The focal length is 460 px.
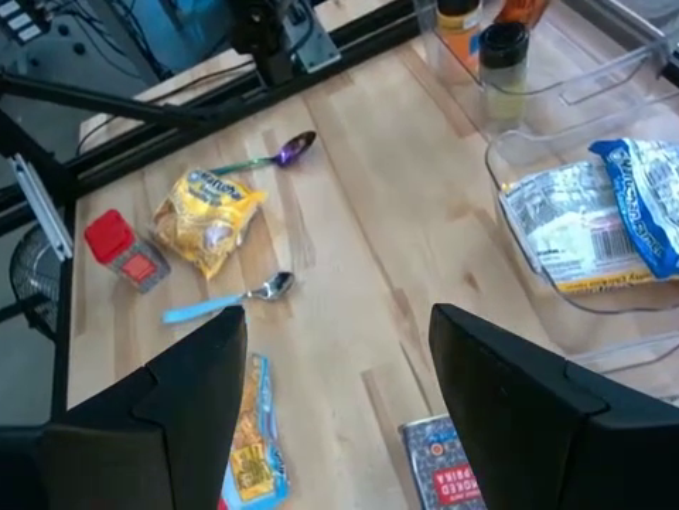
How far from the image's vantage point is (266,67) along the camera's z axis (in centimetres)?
61.2

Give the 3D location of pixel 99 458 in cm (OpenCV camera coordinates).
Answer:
(-2.3, 2.0, 4.3)

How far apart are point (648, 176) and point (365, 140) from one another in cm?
29.0

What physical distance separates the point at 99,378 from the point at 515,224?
452mm

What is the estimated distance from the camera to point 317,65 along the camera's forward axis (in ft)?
2.06

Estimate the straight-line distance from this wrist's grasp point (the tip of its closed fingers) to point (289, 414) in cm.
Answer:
33.4

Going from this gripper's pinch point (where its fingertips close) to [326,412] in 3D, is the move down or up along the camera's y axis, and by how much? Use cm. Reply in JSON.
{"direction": "down", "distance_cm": 12.2}

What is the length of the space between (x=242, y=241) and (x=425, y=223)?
20.6 centimetres

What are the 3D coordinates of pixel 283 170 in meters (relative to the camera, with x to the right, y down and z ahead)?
(-0.071, -0.106, 0.576)

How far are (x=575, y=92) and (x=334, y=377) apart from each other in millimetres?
326

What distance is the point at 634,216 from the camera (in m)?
0.37

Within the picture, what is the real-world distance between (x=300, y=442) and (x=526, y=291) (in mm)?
239

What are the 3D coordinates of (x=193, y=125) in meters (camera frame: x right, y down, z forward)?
(-0.206, -0.182, 0.633)

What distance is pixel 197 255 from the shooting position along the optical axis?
1.653ft

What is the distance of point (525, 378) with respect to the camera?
0.08 m

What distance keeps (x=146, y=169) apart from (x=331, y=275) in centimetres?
35.4

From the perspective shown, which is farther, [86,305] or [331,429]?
[86,305]

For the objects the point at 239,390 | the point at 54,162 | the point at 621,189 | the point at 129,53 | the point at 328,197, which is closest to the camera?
the point at 239,390

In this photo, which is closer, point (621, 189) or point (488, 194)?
point (621, 189)

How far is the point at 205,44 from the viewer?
1.93 metres

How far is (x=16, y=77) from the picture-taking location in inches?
20.06

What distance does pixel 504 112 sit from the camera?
0.49 m

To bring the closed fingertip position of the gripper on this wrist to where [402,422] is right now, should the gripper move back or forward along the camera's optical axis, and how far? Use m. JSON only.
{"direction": "forward", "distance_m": 0.279}

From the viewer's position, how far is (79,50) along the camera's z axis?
8.831ft

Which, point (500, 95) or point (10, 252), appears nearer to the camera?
point (500, 95)

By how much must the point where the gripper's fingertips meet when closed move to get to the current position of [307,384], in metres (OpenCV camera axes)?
(-0.032, 0.102, 0.316)

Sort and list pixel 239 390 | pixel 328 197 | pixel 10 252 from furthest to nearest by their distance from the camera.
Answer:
pixel 10 252 → pixel 328 197 → pixel 239 390
